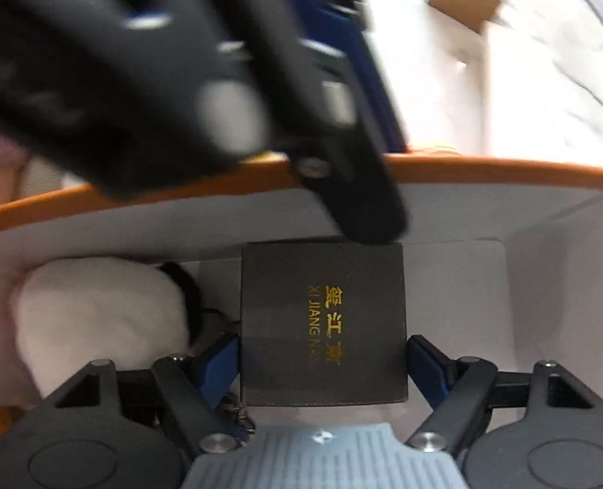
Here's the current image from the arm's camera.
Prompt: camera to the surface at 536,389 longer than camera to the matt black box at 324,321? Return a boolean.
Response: false

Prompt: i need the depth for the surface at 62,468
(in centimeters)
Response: 4.3 cm

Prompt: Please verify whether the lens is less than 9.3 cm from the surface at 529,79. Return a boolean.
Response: false

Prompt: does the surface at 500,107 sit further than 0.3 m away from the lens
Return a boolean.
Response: false

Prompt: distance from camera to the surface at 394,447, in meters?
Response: 0.053 m

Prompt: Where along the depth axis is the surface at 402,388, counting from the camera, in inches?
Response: 4.6 in

